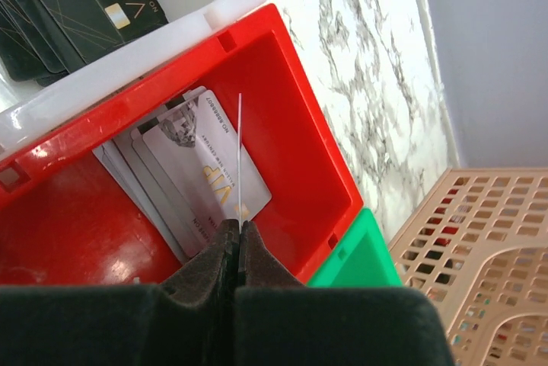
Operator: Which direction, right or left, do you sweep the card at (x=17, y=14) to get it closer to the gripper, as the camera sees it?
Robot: right
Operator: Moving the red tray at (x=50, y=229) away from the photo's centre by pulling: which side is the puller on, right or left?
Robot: left
